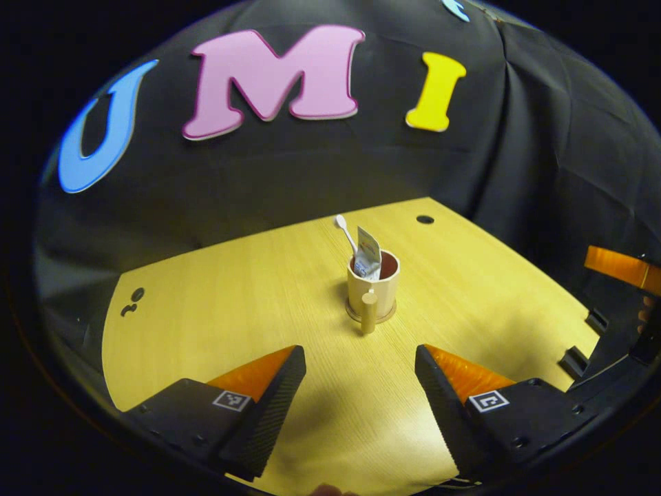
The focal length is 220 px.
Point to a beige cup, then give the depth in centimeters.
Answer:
(381,288), 29.0 centimeters

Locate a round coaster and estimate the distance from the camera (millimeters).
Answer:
(351, 313), 359 millimeters

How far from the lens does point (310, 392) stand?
0.25 metres

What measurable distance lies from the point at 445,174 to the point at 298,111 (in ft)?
1.69

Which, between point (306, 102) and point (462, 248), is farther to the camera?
point (462, 248)

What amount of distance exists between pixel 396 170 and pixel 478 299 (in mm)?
435

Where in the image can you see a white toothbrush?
(343, 231)

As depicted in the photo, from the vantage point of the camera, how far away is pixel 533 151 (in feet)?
1.42

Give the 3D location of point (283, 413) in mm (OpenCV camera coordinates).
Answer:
(-28, 94, 80)

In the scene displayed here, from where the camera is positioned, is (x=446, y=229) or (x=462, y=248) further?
(x=446, y=229)

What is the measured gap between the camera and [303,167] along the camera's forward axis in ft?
1.55

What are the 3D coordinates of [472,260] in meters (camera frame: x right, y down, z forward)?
(0.336, 0.033, 0.446)

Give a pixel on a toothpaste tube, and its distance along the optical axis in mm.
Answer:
(368, 253), 287 mm

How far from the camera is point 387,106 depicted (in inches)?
15.77

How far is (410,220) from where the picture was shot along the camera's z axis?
603mm

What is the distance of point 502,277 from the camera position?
1.288 feet

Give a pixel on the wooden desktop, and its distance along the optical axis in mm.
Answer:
[231, 303], 395 mm

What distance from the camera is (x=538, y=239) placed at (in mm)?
541

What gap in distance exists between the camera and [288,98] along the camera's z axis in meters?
0.33

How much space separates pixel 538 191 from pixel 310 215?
2.554 feet

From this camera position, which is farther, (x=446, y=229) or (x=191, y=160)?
(x=446, y=229)

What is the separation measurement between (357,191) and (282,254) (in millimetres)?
279
